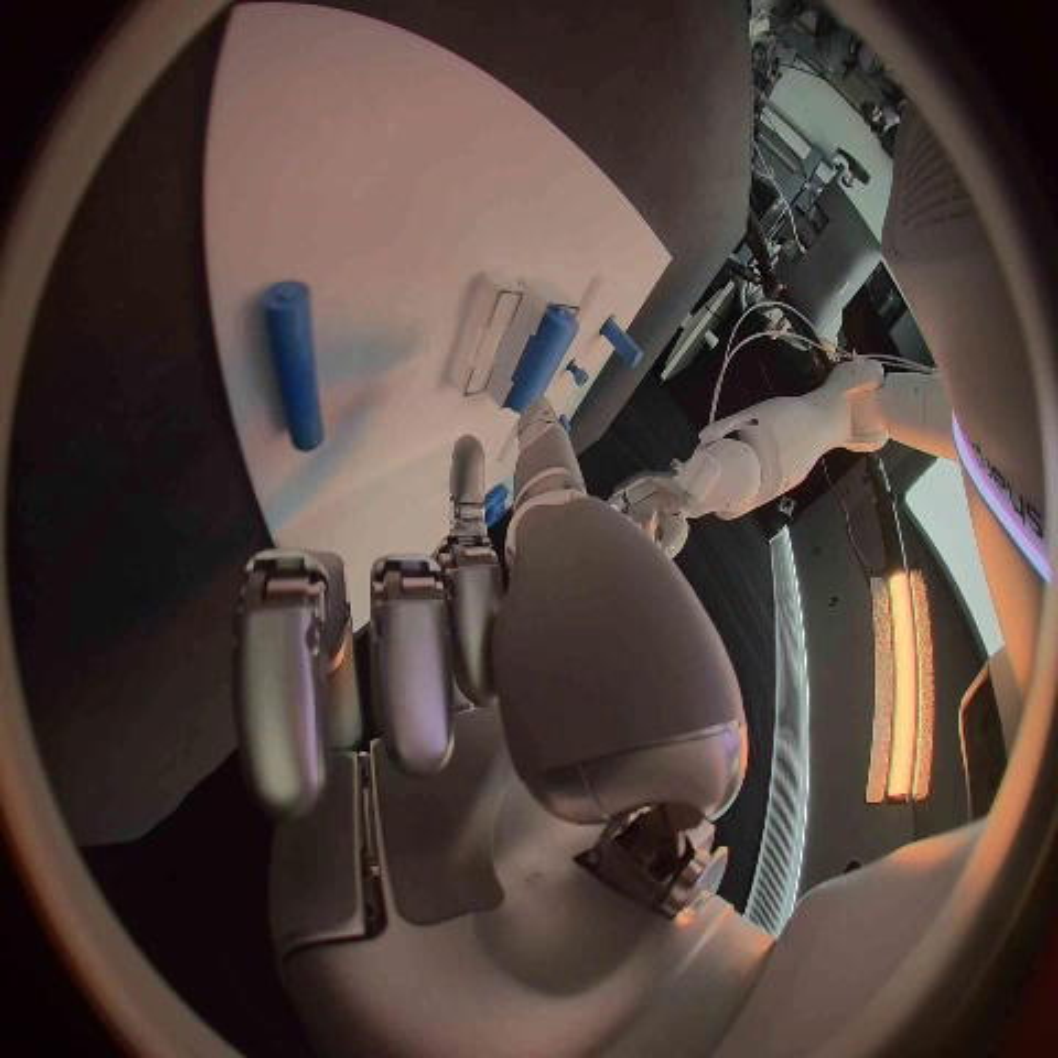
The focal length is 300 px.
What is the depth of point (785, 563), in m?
2.30
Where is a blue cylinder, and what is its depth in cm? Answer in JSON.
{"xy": [556, 331], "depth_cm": 15.1}
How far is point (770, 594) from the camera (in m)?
2.11
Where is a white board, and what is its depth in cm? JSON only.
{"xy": [402, 247], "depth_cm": 8.3}
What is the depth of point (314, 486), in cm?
12.7
